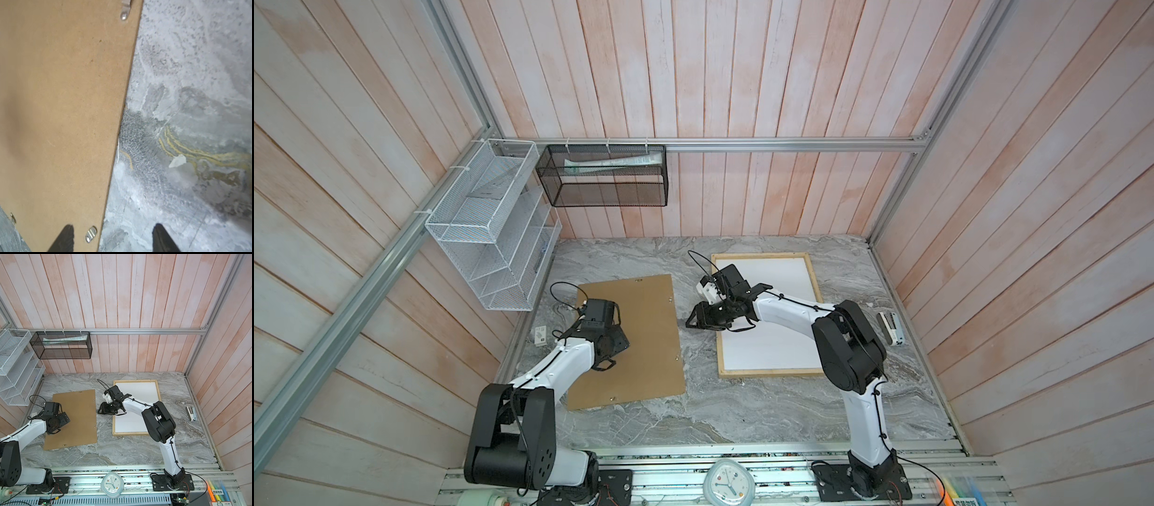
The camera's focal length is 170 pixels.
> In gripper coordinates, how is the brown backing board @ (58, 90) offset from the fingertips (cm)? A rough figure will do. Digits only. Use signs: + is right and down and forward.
[-6, -4, 13]
